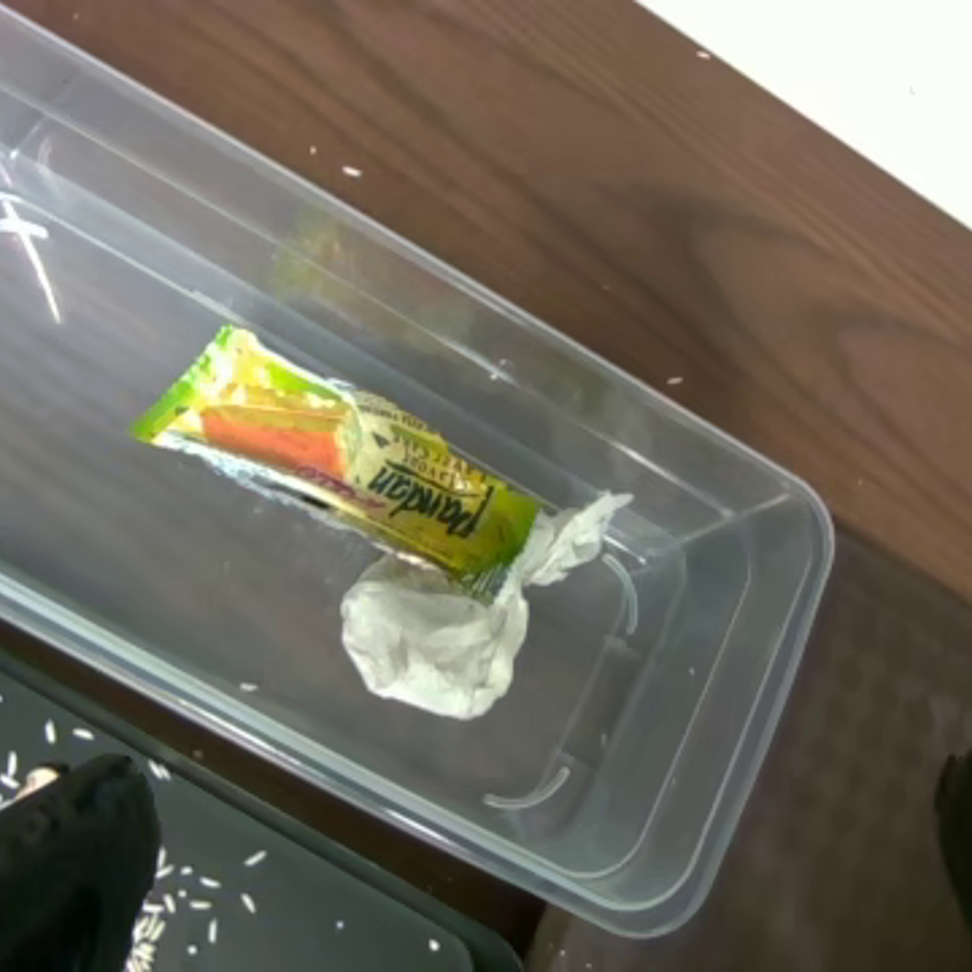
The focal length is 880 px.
Prompt: My fingers vs the yellow-green snack wrapper near (292,430): how far apart, left to right?
Response: Left by 8.5 centimeters.

Prompt: For this frame, decide whether the end effector is aligned with the white tissue near (430,638) to within 5 centimeters. (Y/N)
Response: N.

Prompt: Question for the scene: gripper goes 30 centimeters ahead in its facing direction — is the yellow-green snack wrapper near (292,430) still beyond it? (Y/N)
Response: N.

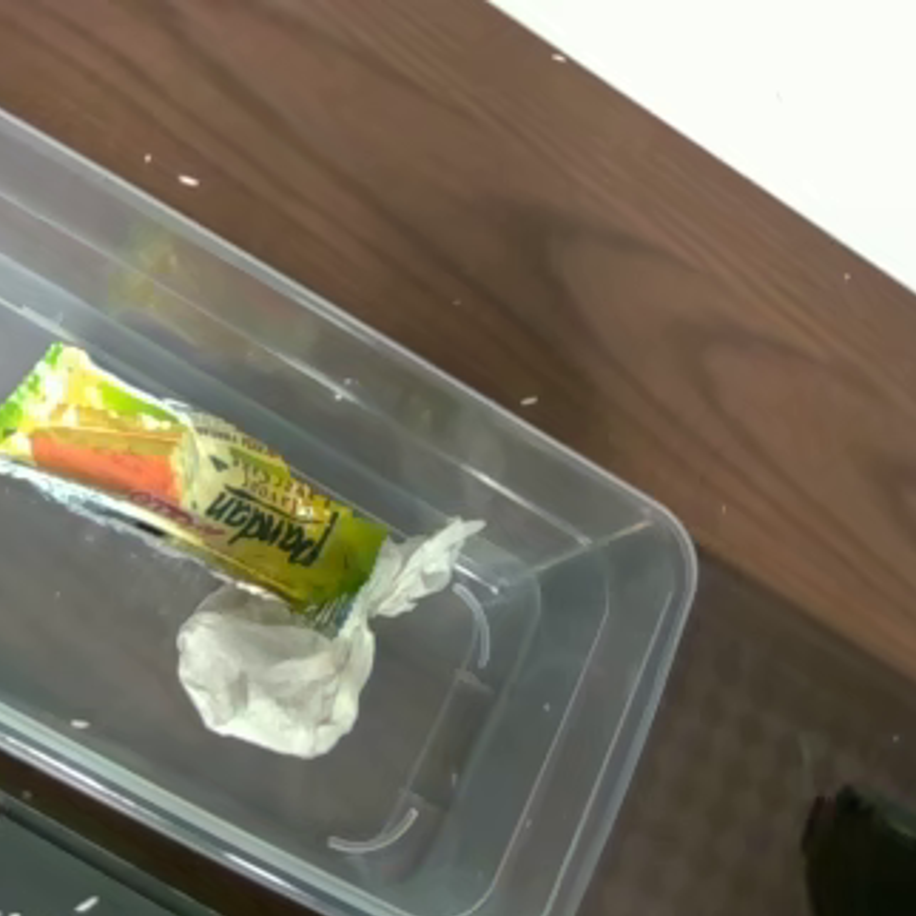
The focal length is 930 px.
Prompt: My fingers vs the snack wrapper near (118,450): how far apart, left to right?
Response: Left by 8.8 centimeters.

Prompt: For this frame, decide whether the end effector is aligned with the white tissue near (271,672) to within 4 centimeters. (Y/N)
Response: N.

Prompt: Question for the scene: gripper goes 28 centimeters ahead in its facing direction — is the snack wrapper near (118,450) still beyond it? (Y/N)
Response: N.

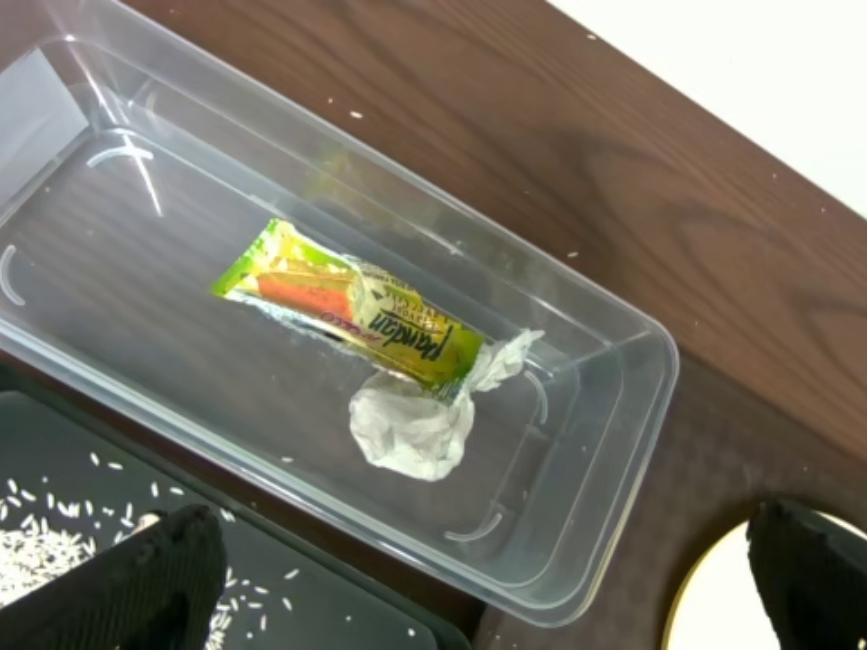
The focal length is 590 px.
Prompt: My fingers vs the yellow-green snack wrapper near (340,297): how far apart, left to right?
Response: Left by 7.2 centimeters.

Prompt: Question for the scene: gripper goes 10 centimeters ahead in its facing direction — is the yellow-green snack wrapper near (340,297) still beyond it? (Y/N)
Response: Y.

